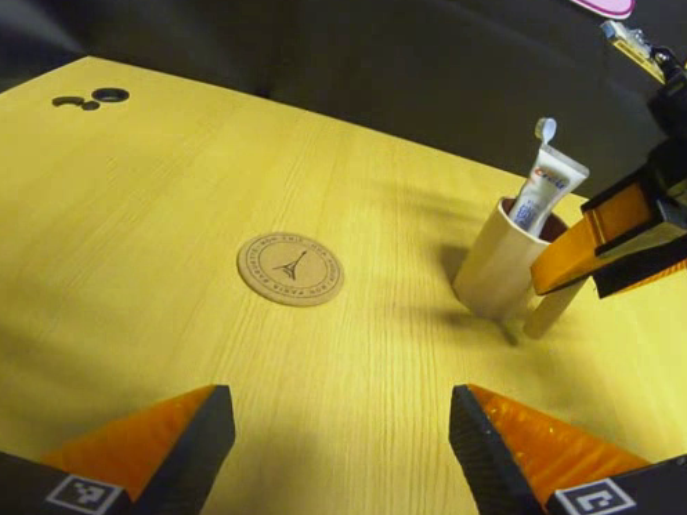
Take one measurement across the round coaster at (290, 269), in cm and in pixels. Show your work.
Actual size ≈ 8.6 cm
Edges: (238, 263), (341, 275)
Apparent size = √((341 - 238)² + (275 - 263)²) = 104 px
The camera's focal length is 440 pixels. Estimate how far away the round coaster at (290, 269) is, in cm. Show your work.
Depth = focal length × actual size / apparent size = 440 × 8.6 / 104 = 36.4 cm
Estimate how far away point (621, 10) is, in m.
0.466
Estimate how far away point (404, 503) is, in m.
0.197
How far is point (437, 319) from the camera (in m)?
0.351
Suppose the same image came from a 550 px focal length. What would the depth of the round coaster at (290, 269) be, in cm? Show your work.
Depth = focal length × actual size / apparent size = 550 × 8.6 / 104 = 45.5 cm
